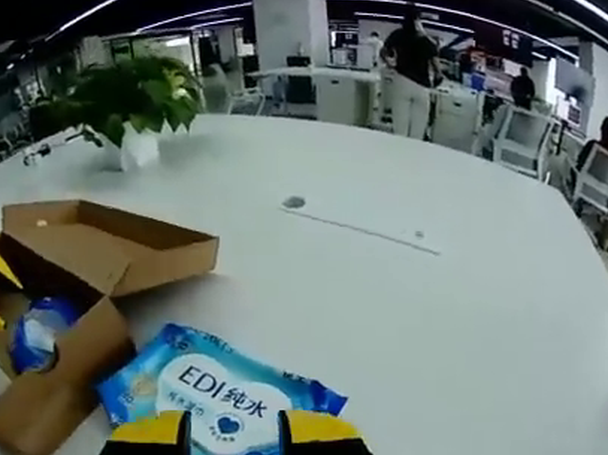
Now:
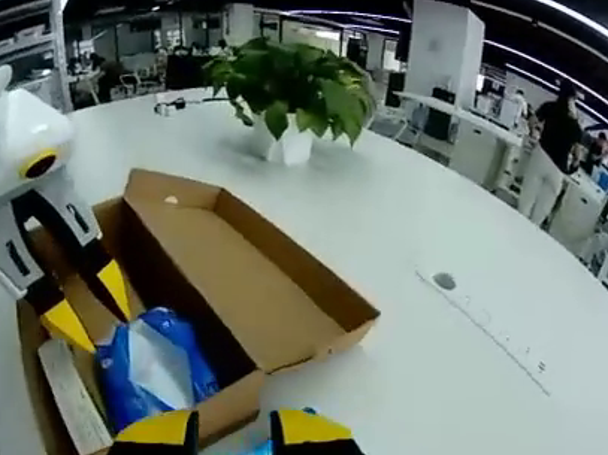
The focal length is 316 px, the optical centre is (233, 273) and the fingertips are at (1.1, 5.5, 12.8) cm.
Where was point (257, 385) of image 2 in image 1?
[118, 315]
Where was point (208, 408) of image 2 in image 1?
[73, 336]
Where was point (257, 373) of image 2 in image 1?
[105, 300]
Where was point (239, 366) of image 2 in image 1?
[94, 301]
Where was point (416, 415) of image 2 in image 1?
[286, 308]
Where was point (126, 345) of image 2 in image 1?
[23, 330]
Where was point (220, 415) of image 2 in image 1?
[88, 343]
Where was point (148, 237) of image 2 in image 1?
[25, 250]
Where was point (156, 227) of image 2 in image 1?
[31, 243]
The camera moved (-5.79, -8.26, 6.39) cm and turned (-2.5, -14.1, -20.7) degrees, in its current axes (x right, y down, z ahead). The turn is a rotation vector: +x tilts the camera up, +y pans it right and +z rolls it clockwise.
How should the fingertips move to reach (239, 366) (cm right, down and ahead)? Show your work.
In image 1: (94, 301)
Lens distortion: small
With the camera's turn undone = (94, 301) rotated by (2.5, 14.1, 20.7) degrees = (179, 252)
Parallax in y = 252 − 366 = -114 px
Pixels from centre = 252 − 273 = -21 px
Depth = (focal length × move down − pixels from centre × move ahead) / parallax = (316 × (-8.26) − (-21) × 6.39) / (-114) = (-2610.16 − (-134.19)) / (-114) = -2475.97 / (-114) = 21.7 cm
Right of the camera ≈ 0.5 cm
Down from the camera ≈ 6.6 cm
From the fingertips = (right, down, depth) − fingertips = (0.5, 6.6, 21.7) − (1.1, 5.5, 12.8) = (-0.6, 1.1, 8.9) cm
If I closed now, would that point be between the fingertips? no
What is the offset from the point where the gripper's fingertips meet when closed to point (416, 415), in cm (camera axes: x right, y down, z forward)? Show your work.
In image 1: (286, 308)
Lens distortion: too large to triangulate
Depth by eye ≈ 25.1 cm
Right of the camera ≈ 18.1 cm
Down from the camera ≈ 14.1 cm
From the fingertips = (right, down, depth) − fingertips = (18.1, 14.1, 25.1) − (1.1, 5.5, 12.8) = (17.0, 8.6, 12.3) cm
If I closed now, would that point be between the fingertips? no
